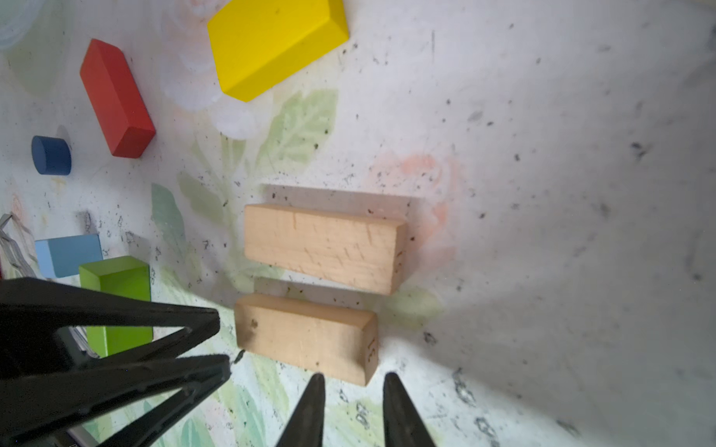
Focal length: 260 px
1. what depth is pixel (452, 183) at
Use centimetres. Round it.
Roughly 10 cm from the viewpoint.
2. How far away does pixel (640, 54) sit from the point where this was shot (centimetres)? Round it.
I'd estimate 7 cm.
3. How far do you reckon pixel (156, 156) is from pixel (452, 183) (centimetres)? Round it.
roughly 19 cm
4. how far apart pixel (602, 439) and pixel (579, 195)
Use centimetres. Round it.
Estimated: 7 cm.
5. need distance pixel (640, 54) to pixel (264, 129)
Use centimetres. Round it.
Approximately 13 cm.
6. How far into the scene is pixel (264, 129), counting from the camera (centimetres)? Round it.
13 cm.
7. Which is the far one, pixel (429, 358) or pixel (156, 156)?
Pixel (156, 156) is deeper.
